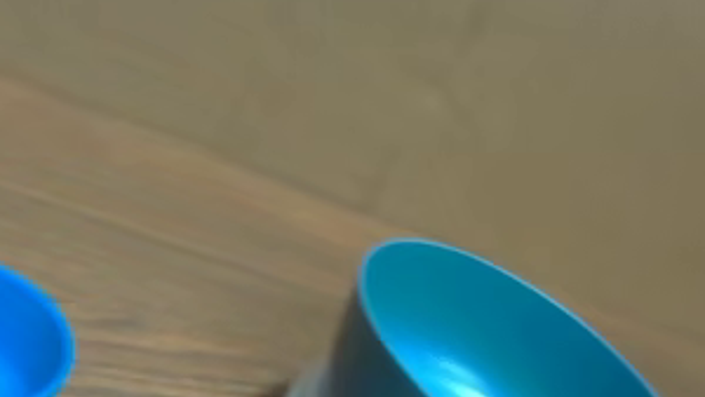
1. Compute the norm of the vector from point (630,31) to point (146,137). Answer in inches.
16.1 inches.
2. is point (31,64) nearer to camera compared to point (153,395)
No.
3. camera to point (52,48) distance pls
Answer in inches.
22.1 inches.
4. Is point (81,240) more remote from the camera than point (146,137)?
No.
